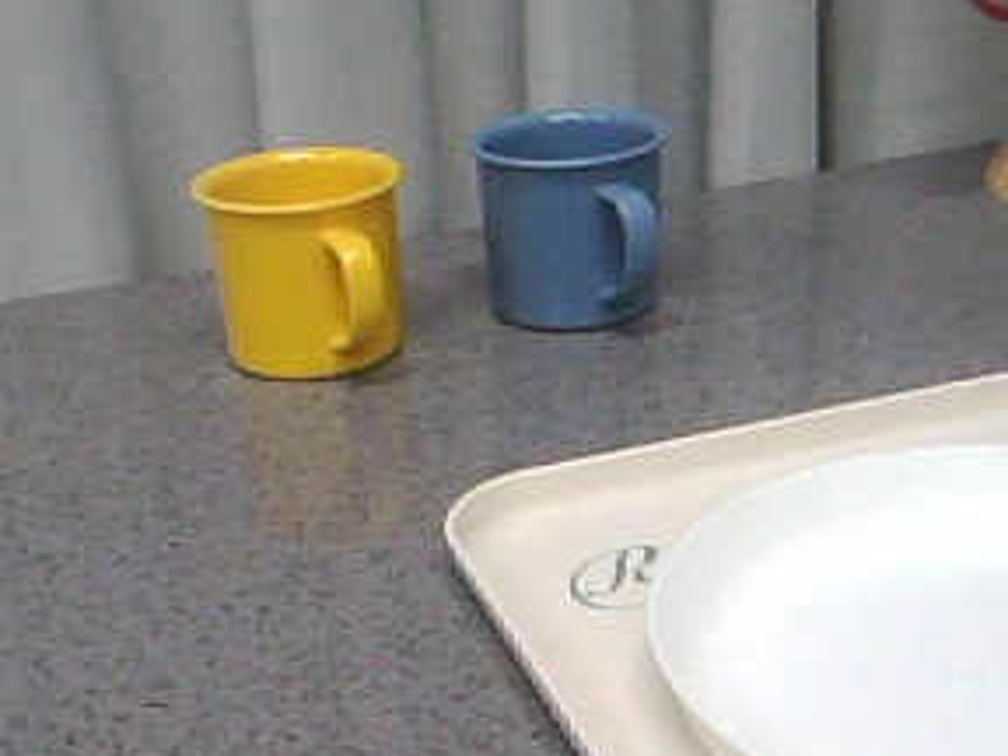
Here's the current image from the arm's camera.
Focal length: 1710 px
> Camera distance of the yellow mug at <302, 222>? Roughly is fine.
~24 inches
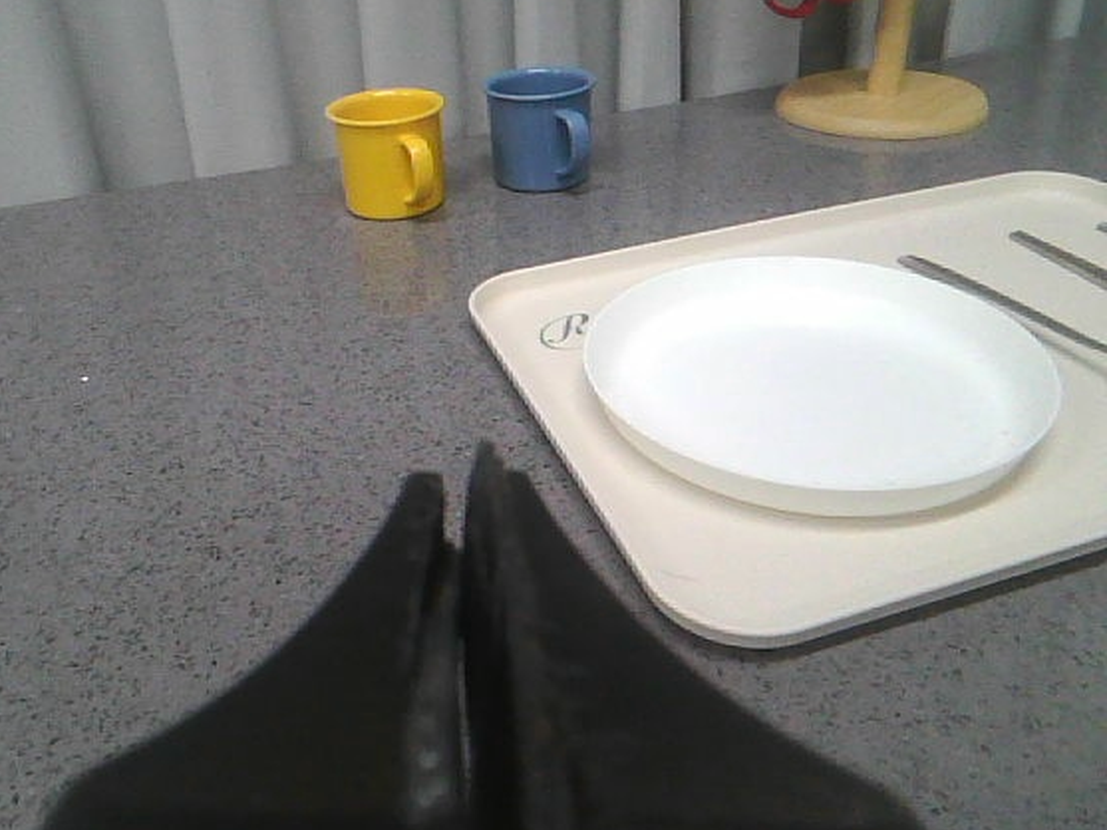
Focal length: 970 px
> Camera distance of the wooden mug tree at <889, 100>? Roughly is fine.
~29 inches
